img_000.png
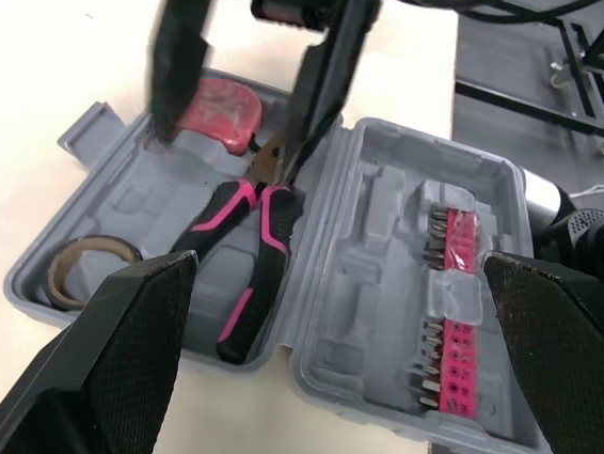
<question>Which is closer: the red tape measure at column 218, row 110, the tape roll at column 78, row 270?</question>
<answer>The tape roll.</answer>
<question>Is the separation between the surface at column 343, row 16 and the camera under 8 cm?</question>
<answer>No.</answer>
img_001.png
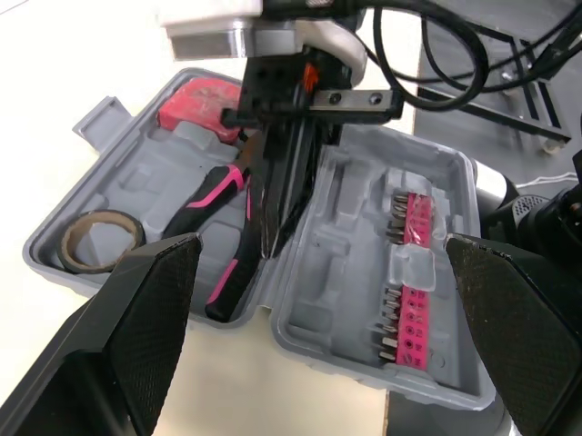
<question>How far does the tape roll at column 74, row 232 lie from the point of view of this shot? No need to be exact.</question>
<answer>Roughly 20 cm.</answer>
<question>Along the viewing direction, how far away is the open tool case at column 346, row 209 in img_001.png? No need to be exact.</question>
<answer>Roughly 24 cm.</answer>
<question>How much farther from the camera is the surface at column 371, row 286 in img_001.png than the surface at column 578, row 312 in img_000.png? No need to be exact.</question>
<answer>15 cm.</answer>
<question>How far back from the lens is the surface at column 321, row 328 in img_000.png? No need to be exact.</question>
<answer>Roughly 20 cm.</answer>
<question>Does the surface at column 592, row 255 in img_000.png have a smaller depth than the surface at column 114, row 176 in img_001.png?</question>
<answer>No.</answer>
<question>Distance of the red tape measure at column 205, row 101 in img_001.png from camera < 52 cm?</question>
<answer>Yes.</answer>
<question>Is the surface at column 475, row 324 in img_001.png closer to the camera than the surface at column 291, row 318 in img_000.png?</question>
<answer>Yes.</answer>
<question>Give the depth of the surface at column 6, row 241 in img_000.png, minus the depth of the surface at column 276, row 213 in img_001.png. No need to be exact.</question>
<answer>3 cm.</answer>
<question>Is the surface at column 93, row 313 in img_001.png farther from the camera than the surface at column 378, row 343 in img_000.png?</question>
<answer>No.</answer>
